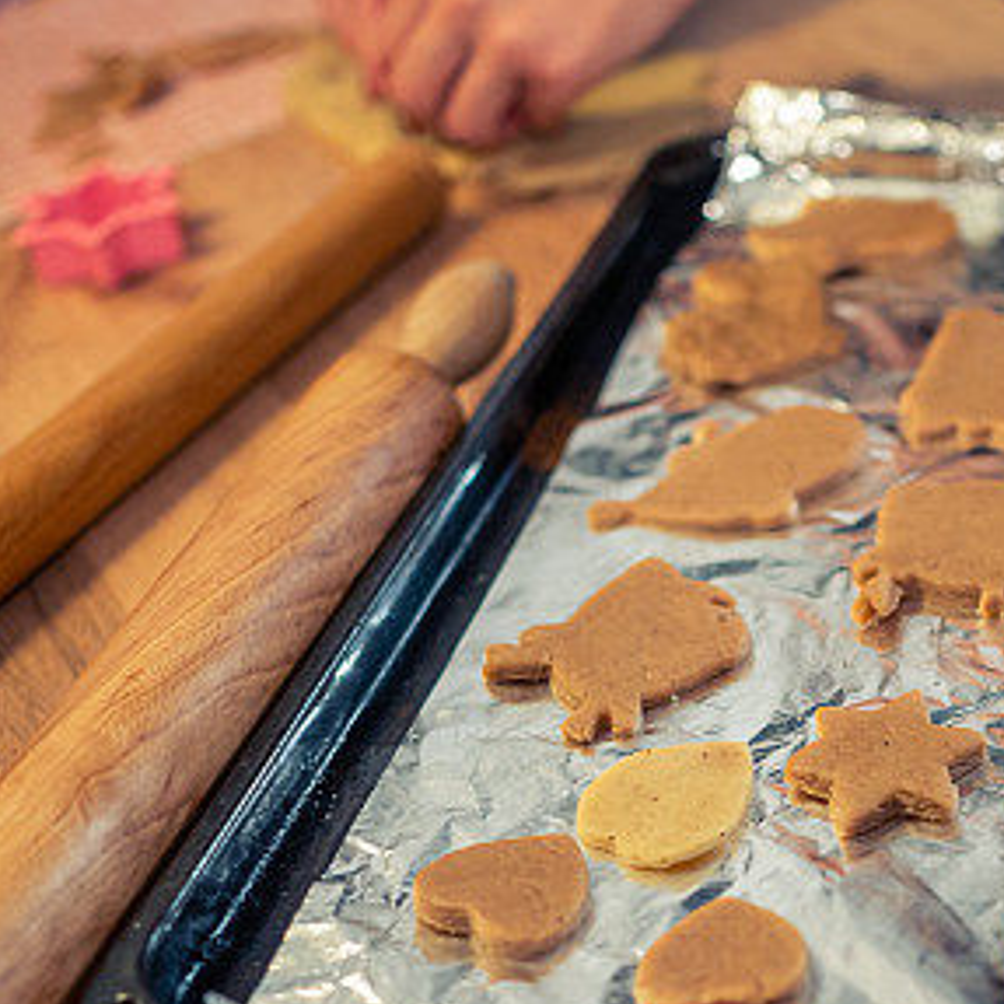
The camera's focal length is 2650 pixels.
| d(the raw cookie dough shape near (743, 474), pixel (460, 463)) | 72 mm |
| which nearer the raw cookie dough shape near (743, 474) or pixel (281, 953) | Pixel (281, 953) |
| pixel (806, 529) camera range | 649 mm |
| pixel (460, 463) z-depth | 665 mm |
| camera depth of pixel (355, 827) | 582 mm |
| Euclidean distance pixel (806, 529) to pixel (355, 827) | 140 mm |
